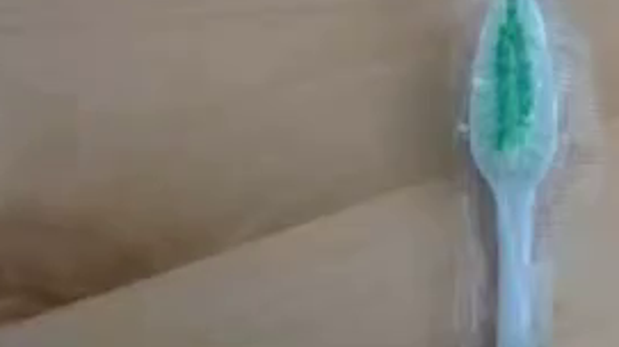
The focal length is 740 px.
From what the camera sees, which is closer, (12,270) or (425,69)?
(12,270)

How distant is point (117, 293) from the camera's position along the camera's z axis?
100 mm

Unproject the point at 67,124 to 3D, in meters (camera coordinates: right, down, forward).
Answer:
(-0.031, -0.006, 0.104)

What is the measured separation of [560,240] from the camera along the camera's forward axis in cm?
11.7

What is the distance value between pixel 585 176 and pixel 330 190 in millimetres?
45

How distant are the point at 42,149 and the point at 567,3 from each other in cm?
8.8

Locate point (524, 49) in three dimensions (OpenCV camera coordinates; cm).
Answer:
(3.5, -2.0, 12.0)

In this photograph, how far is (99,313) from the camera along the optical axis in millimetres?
98

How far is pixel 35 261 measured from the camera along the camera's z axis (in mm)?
99

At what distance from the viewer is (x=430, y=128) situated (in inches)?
4.58

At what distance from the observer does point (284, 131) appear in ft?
0.36

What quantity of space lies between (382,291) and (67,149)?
46 mm

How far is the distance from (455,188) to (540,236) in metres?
0.02

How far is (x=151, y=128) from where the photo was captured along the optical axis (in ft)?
0.35

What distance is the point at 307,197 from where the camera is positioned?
0.11m

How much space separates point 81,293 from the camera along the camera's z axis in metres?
0.10

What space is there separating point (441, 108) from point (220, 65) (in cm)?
3.4

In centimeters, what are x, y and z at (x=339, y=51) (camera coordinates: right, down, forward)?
(0.5, -1.8, 11.6)

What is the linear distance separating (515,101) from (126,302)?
0.215ft
